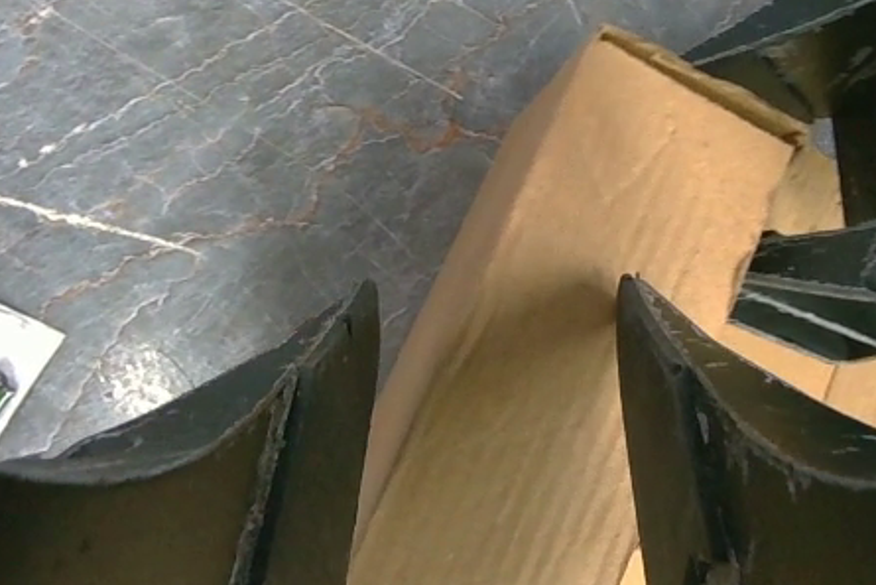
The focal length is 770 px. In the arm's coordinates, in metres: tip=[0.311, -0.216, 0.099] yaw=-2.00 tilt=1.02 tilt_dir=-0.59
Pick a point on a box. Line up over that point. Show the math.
Box: pixel (644, 168)
Where the gripper would land: (494, 301)
Gap right in the image ≈ 0.030 m
Gap up in the image ≈ 0.026 m
Image right, in the arm's axes = (cos(yaw), sin(yaw)) = (cos(-2.00), sin(-2.00)) = (-0.416, -0.909)
Image up, in the arm's axes = (-sin(yaw), cos(yaw)) = (0.909, -0.416)
Move = gap right × image right + gap up × image up = 0.030 × (-0.416, -0.909) + 0.026 × (0.909, -0.416) = (0.011, -0.038) m
Target = tip + move = (0.311, -0.216) + (0.011, -0.038) = (0.322, -0.254) m
Distance to move = √(0.011² + (-0.038)²) = 0.040 m
Already lined up (within 0.02 m)? 0.040 ≥ 0.02, so no
